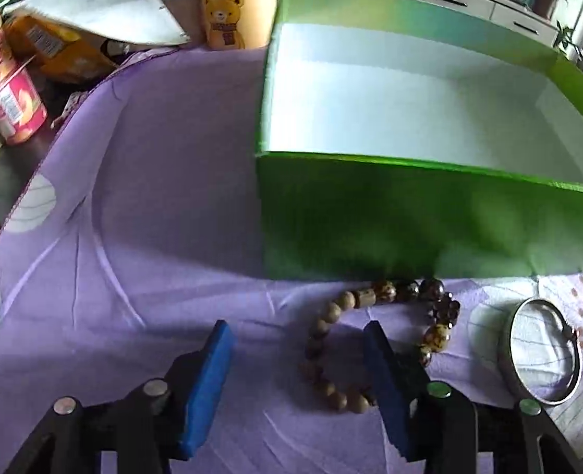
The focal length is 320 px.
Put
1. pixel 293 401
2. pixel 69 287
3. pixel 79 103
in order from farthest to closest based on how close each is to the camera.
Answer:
1. pixel 79 103
2. pixel 69 287
3. pixel 293 401

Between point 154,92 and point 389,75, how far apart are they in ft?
0.645

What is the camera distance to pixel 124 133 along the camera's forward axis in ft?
0.637

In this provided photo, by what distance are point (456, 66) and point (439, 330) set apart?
243 millimetres

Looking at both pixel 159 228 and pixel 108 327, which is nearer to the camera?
pixel 108 327

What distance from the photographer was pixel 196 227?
152 mm

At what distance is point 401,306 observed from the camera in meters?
0.133

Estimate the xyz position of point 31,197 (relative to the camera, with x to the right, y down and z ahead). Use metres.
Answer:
(-0.178, -0.029, 0.164)

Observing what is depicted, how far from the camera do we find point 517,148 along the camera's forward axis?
7.91 inches

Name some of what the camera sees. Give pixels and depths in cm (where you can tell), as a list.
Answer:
- open green box (401, 223): 10.2 cm
- brown bead bracelet (338, 395)
- silver bangle (542, 354)

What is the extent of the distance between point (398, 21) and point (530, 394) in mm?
270

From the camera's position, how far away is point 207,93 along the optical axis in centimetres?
21.9

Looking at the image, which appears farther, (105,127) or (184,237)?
(105,127)

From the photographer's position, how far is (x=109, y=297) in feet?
0.429

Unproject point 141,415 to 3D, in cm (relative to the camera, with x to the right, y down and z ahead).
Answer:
(-3.5, 4.1, 6.0)

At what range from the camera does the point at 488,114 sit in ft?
0.735

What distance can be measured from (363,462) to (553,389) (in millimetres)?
106

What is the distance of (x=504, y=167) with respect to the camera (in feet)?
0.613
